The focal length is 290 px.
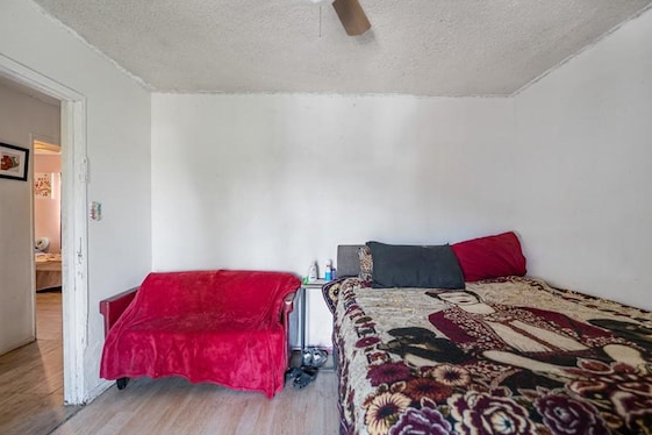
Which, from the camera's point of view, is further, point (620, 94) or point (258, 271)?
point (258, 271)

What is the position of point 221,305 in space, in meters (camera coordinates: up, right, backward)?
(-0.75, -0.88, -2.49)

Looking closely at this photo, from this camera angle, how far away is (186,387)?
2.15 m

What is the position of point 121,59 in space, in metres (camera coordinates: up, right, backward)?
(1.19, -1.55, -2.32)

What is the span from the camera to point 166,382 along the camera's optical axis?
2.23m

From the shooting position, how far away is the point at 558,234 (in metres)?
2.23

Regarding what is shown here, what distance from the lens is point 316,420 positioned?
1.77 metres

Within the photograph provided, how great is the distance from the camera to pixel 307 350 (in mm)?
2624

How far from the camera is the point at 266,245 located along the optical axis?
281 cm

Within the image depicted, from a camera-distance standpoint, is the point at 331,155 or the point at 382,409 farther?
the point at 331,155

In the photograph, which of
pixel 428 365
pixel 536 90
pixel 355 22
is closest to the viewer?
pixel 428 365

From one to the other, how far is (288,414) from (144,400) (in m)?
1.01

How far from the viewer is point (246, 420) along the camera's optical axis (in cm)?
178

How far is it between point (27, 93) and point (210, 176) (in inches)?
77.0

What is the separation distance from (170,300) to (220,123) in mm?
1642

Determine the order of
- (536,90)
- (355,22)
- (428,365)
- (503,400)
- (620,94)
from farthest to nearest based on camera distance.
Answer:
(536,90), (620,94), (355,22), (428,365), (503,400)

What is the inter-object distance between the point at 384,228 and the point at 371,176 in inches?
20.4

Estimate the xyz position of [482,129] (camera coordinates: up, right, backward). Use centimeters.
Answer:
(85, 153, -281)

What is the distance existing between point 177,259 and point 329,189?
5.24ft

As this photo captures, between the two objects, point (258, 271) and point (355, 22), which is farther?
point (258, 271)

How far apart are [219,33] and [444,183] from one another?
86.5 inches

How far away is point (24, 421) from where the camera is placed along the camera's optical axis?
5.90ft

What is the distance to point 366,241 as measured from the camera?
9.15 feet
